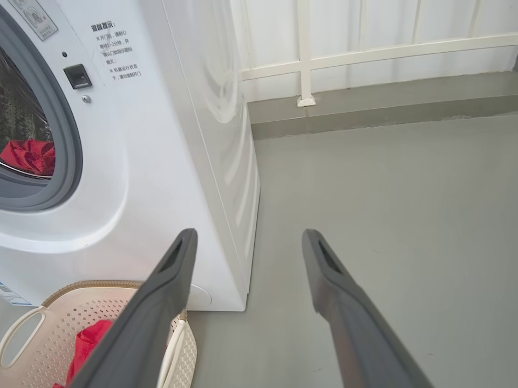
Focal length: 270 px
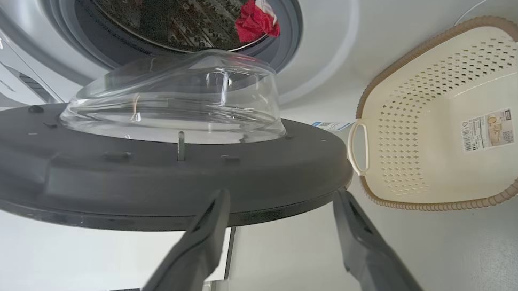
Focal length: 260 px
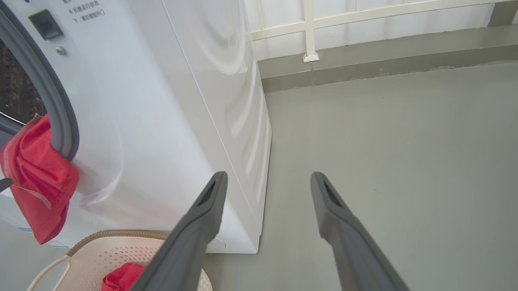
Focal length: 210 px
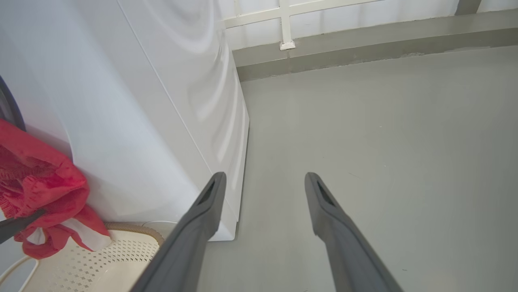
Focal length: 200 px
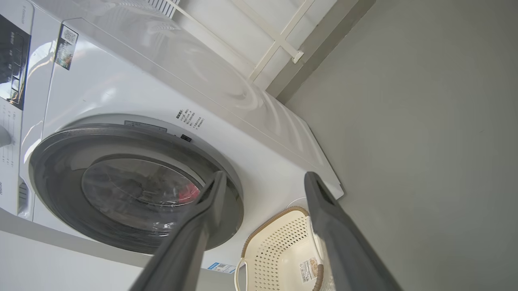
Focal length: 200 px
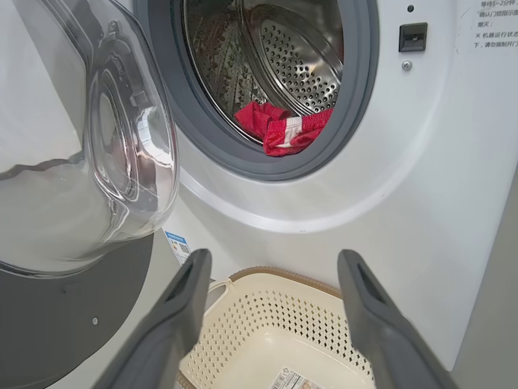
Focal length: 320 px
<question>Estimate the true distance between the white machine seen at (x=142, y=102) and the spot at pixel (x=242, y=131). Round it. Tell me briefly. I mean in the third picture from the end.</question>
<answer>Just about 40 cm.</answer>
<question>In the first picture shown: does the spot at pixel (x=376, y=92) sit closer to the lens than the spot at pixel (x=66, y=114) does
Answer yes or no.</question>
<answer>No</answer>
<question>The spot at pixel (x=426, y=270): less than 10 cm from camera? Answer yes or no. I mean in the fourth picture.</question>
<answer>No</answer>
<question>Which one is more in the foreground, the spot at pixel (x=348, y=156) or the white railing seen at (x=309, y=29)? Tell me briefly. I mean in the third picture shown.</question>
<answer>Looks like the spot at pixel (x=348, y=156).</answer>
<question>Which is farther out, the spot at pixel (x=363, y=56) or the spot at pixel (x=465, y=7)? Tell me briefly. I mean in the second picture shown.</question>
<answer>Looks like the spot at pixel (x=363, y=56).</answer>
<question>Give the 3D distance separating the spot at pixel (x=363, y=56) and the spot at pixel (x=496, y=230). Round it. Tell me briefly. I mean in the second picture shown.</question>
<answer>Best guess: 36 cm.</answer>
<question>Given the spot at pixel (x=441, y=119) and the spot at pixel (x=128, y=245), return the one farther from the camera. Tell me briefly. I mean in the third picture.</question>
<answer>The spot at pixel (x=441, y=119), it's more distant.</answer>
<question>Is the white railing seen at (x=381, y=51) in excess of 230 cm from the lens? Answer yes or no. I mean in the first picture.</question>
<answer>No</answer>
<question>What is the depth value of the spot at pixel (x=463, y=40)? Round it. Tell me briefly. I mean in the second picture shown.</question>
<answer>It's roughly 33 cm from the lens.</answer>
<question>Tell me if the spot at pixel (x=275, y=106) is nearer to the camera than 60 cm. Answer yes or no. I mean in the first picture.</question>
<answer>No</answer>
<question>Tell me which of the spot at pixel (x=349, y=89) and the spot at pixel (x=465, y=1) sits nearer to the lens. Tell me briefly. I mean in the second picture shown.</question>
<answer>The spot at pixel (x=465, y=1) is the nearer one.</answer>
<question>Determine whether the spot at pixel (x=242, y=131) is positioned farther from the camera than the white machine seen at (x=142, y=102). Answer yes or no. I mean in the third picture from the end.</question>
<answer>Yes</answer>
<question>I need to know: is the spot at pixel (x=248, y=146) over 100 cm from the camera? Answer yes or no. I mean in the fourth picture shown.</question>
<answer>No</answer>
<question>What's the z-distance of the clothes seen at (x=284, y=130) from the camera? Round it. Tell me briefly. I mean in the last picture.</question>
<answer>Its depth is about 47 cm.</answer>
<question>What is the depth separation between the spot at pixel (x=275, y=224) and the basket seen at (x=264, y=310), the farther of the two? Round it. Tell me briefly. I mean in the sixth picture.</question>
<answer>It's 8 cm farther away.</answer>
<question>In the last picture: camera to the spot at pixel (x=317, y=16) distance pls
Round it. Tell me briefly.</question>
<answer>Roughly 60 cm from the viewpoint.</answer>
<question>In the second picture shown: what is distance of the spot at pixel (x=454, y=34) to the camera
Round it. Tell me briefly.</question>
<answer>It's 33 cm away.</answer>
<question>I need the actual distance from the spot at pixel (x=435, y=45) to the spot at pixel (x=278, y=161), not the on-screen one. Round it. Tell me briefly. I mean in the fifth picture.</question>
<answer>It comes to 58 cm.</answer>
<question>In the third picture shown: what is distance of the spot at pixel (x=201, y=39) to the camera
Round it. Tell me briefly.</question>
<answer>25 cm.</answer>
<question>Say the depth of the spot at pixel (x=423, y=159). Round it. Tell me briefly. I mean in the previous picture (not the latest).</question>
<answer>It's roughly 45 cm from the lens.</answer>
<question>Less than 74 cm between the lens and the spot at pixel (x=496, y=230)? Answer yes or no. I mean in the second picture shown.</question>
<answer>Yes</answer>
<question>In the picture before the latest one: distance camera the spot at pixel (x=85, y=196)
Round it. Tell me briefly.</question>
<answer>About 47 cm.</answer>
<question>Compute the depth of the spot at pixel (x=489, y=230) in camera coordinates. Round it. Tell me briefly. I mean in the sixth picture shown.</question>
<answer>Its depth is about 30 cm.</answer>
